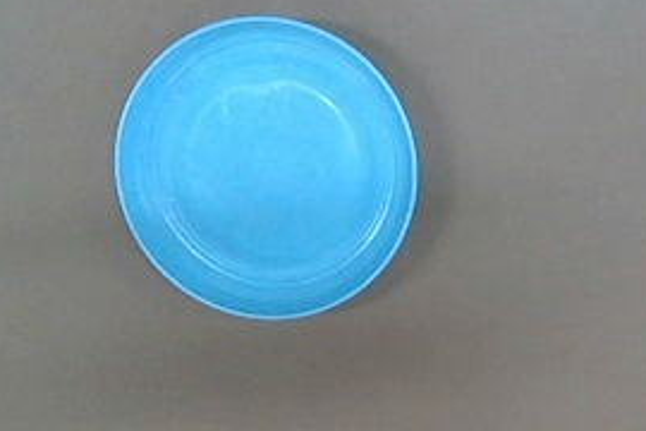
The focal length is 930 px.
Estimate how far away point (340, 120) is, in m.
0.611
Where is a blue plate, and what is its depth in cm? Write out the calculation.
Location: (266, 156)
Opposite edges: (265, 17), (265, 317)
Size in the image = 317 - 17 = 300 px
Real size ≈ 19.6 cm
Distance from the camera = focal length · real size / size in the image = 930 · 19.6 / 300 = 60.8 cm
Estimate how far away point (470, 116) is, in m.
0.612
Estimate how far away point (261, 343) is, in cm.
65.2
